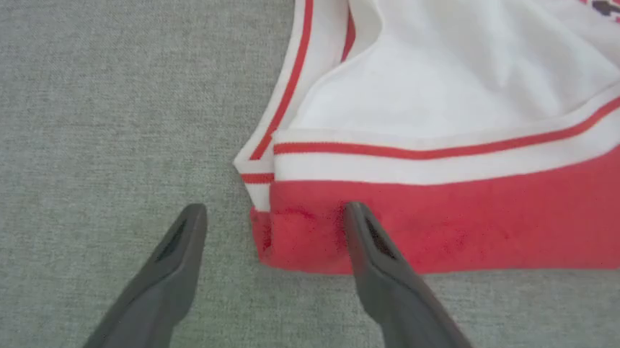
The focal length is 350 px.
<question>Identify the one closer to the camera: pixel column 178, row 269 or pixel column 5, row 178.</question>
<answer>pixel column 178, row 269</answer>
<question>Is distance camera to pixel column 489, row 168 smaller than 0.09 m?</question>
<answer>No.</answer>
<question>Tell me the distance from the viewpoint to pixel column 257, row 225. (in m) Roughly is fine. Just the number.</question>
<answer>0.12</answer>
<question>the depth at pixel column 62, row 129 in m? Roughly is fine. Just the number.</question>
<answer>0.13</answer>
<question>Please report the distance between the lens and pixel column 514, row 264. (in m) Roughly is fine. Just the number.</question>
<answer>0.13</answer>
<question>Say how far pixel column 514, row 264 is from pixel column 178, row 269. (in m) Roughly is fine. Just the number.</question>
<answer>0.11</answer>
